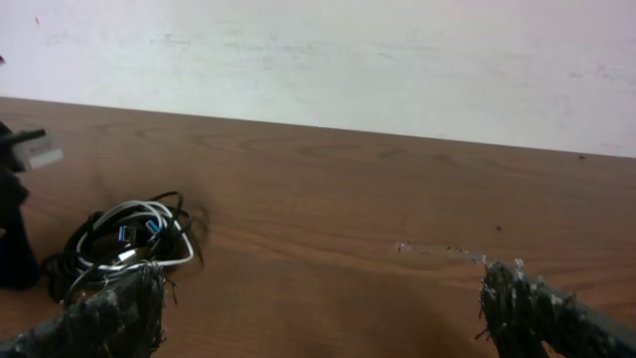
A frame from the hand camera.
What's the depth of point (447, 180) in this frame?
(a) 58.8 inches
(b) 26.7 inches
(c) 18.0 inches
(d) 39.6 inches
(c) 18.0 inches
How far from the camera would you say point (488, 201) is?
(a) 8.9 inches
(b) 30.1 inches
(c) 16.3 inches
(c) 16.3 inches
For this image, determine the depth of point (503, 292).
(a) 3.3 inches
(b) 6.8 inches
(a) 3.3 inches
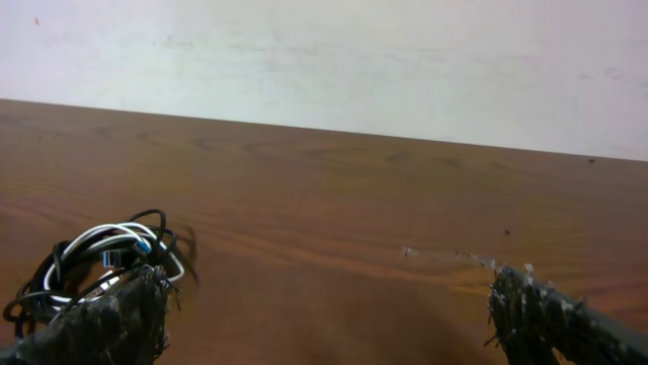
What's the depth of point (549, 232) in this frame?
(a) 8.2 inches
(b) 4.6 inches
(c) 14.6 inches
(c) 14.6 inches
How far from the camera would you say point (545, 30) is?
(a) 5.3 inches
(b) 12.2 inches
(c) 8.0 inches
(d) 18.5 inches
(d) 18.5 inches
For this image, determine the depth of point (128, 295).
(a) 4.9 inches
(b) 3.1 inches
(c) 7.8 inches
(b) 3.1 inches
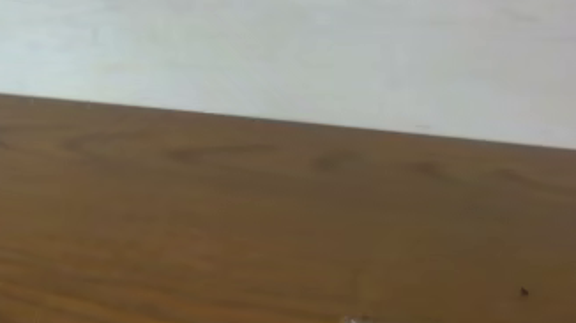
What's the depth of point (336, 75) in this frame?
(a) 46.7 inches
(b) 22.9 inches
(b) 22.9 inches
How far from the camera would you say point (333, 73) is?
(a) 5.6 inches
(b) 11.3 inches
(c) 46.1 inches
(d) 22.8 inches
(d) 22.8 inches
For this image, determine the depth of point (559, 202).
(a) 20.0 inches
(b) 35.3 inches
(c) 62.5 inches
(d) 110.4 inches
(a) 20.0 inches
